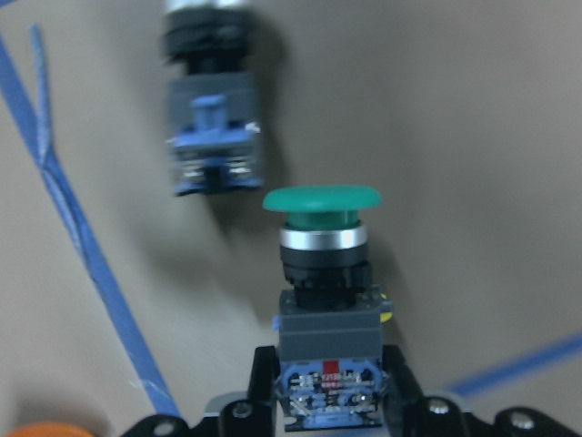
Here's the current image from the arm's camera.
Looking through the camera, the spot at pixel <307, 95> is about 0.19m away.
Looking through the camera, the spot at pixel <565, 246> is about 0.20m away.
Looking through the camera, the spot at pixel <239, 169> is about 0.16m away.
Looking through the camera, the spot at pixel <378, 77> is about 0.19m away.
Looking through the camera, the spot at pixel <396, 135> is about 0.19m away.
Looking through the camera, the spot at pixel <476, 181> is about 0.19m away.
